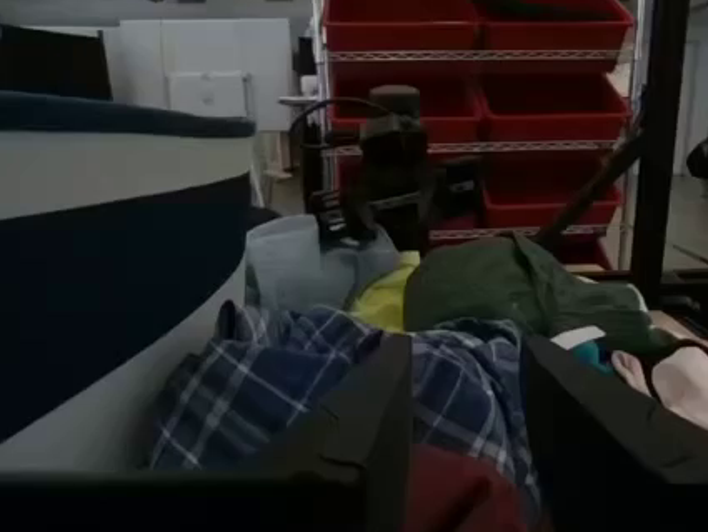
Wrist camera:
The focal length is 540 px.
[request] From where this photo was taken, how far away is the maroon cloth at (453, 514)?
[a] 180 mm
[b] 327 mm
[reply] a
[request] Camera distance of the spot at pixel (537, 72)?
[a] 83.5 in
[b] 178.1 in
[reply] a
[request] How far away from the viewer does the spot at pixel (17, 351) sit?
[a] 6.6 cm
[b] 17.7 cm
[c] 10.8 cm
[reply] b
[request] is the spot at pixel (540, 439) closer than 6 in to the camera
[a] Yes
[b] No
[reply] a
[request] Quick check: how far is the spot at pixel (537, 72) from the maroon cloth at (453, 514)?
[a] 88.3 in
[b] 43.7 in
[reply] a
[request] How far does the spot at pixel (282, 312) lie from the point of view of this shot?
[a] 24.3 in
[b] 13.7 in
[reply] b
